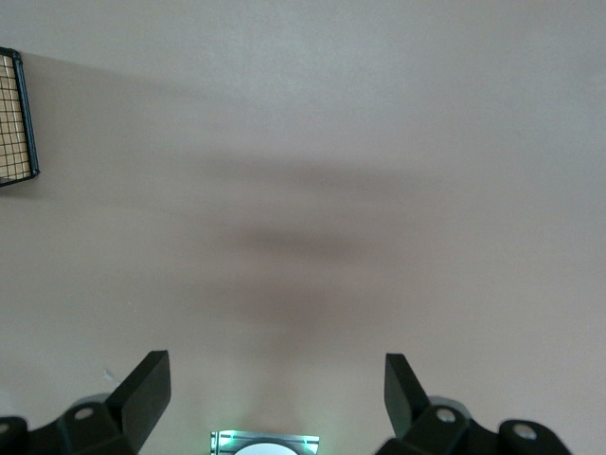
deeper object, the surface at <510, 254> vs the surface at <142, 403>:
The surface at <510, 254>
viewer distance to the surface at <54, 276>:
55.0 centimetres
the surface at <396, 133> depth (from camera):
49.3 centimetres
nearer of the surface at <52, 229> and the surface at <419, 35>:
The surface at <419, 35>
